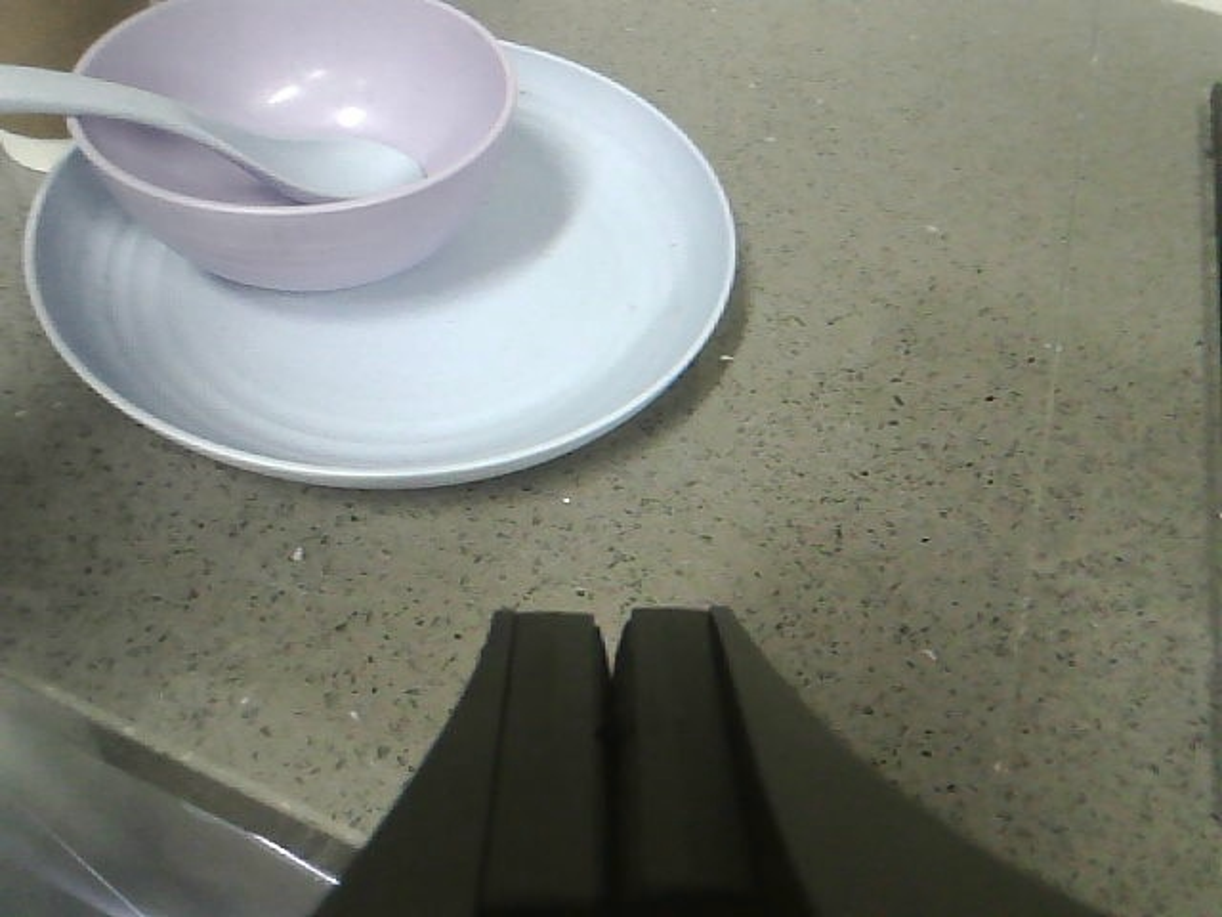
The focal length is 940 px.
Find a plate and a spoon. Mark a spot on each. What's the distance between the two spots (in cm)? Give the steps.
Plate: pixel (468, 367), depth ≈ 30.1 cm
Spoon: pixel (316, 170), depth ≈ 34.0 cm
Gap across the image ≈ 9.4 cm
Depth gap = 34.0 − 30.1 = 3.9 cm
Total distance = √(gap across the image² + depth gap²) = √(9.4² + 3.9²) = 10.2 cm
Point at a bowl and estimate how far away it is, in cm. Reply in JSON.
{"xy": [409, 75], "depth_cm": 34.8}
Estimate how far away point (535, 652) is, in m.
0.099
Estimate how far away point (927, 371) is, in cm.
33.2
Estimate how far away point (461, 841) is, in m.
0.072
